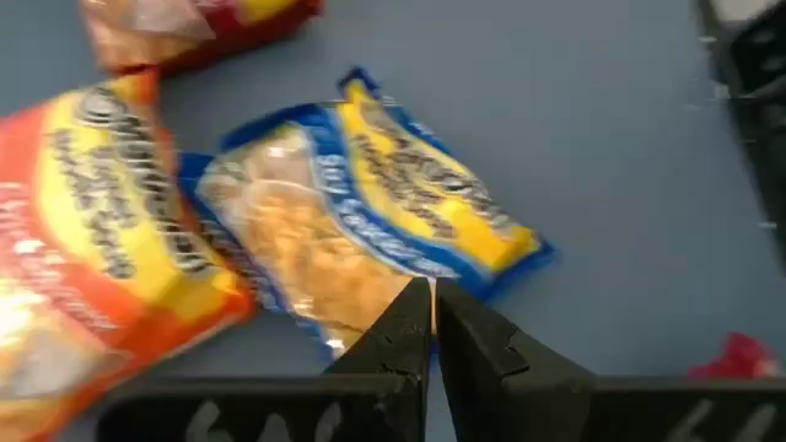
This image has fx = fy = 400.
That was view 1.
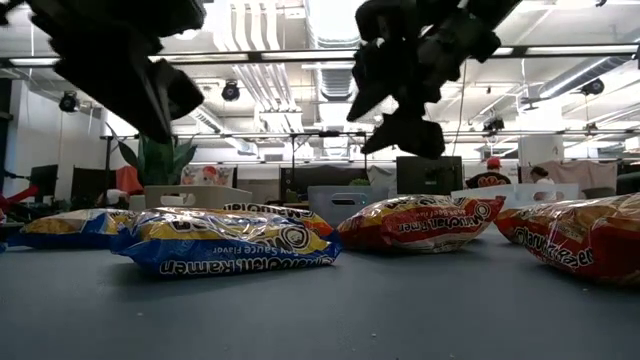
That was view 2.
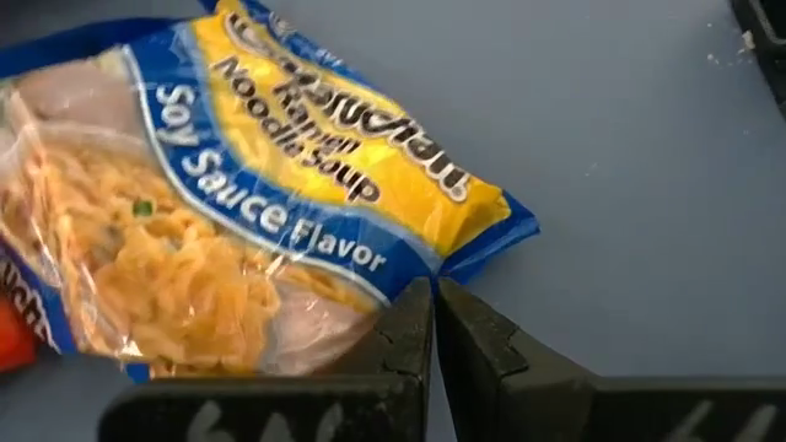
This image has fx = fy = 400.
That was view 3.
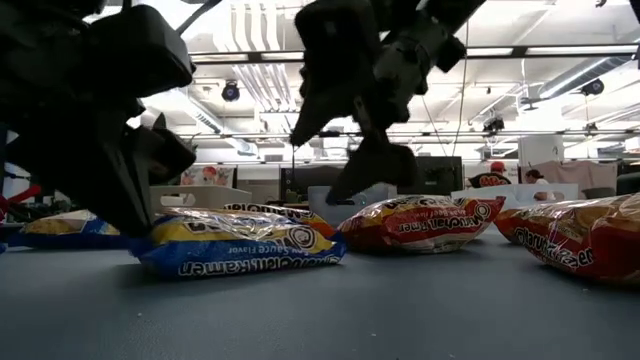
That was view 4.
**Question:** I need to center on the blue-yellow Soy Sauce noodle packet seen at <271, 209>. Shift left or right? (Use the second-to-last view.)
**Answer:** left

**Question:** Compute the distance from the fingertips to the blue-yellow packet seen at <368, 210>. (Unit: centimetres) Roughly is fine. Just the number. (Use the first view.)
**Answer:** 7

